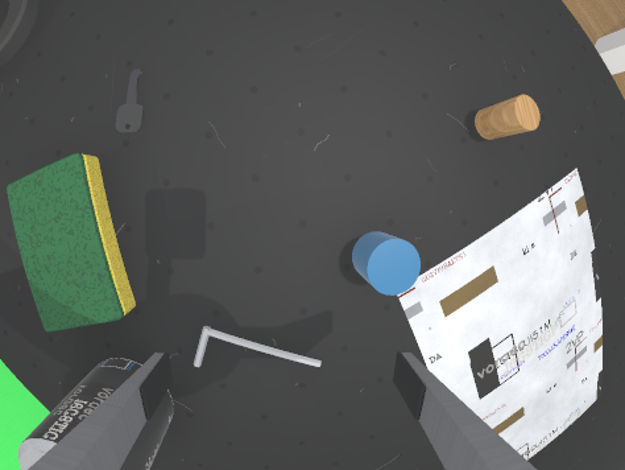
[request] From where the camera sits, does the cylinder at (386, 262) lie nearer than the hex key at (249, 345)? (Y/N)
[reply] Y
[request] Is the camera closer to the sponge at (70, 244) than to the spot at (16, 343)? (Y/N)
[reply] Y
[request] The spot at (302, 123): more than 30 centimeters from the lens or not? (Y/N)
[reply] N
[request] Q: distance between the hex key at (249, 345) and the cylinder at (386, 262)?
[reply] approximately 10.7 centimeters
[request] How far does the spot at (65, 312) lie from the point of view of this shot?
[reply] approximately 17.3 centimeters
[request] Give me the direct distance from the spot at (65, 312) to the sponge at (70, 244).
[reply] approximately 4.8 centimeters
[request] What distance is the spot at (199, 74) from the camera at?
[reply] approximately 19.2 centimeters
